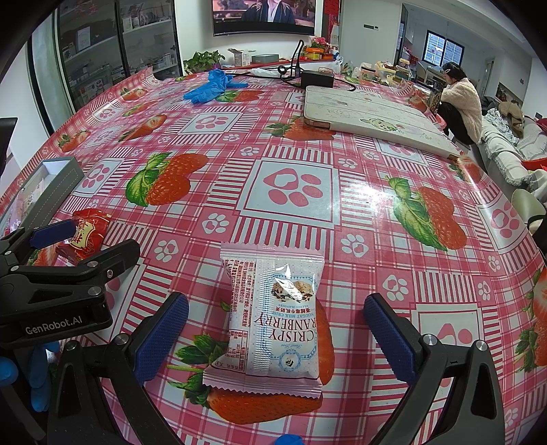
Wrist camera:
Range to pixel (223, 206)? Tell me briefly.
Along the camera's viewing axis, pixel (223, 206) is 152 millimetres out.

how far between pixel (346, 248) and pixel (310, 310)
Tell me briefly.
From pixel (346, 248) to pixel (310, 310) it is 56 millimetres.

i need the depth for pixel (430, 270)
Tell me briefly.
The z-distance from the camera to pixel (430, 270) is 120 millimetres.

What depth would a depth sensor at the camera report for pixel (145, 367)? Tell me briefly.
Relative to the camera, pixel (145, 367) sits at a depth of 55 millimetres.

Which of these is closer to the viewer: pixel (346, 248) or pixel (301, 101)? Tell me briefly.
Weighing pixel (346, 248) against pixel (301, 101) for camera distance, the nearer is pixel (346, 248).

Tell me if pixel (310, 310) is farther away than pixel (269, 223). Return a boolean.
false

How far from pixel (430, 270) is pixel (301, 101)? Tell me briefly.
From pixel (301, 101) to pixel (430, 270) it is 306 millimetres.

